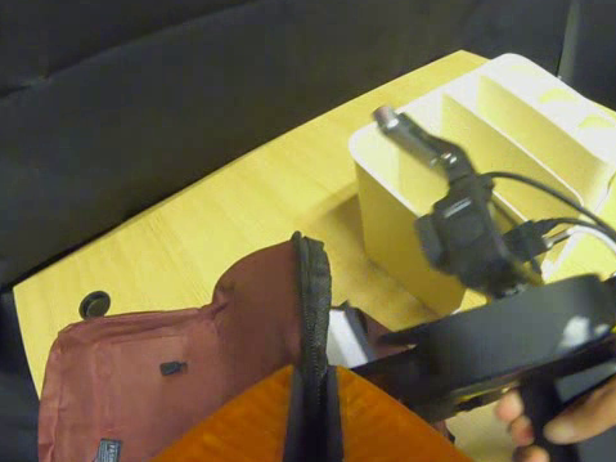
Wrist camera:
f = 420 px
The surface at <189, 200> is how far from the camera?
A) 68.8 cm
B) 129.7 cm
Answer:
A) 68.8 cm
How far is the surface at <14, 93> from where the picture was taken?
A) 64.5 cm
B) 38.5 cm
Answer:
B) 38.5 cm
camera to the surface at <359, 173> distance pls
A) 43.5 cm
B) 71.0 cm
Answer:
A) 43.5 cm
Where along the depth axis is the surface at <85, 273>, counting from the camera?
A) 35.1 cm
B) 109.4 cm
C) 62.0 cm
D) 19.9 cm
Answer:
C) 62.0 cm
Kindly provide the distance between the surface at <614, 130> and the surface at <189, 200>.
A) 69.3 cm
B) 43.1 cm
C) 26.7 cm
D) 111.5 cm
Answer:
A) 69.3 cm
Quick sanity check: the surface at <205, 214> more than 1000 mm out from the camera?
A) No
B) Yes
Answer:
A) No
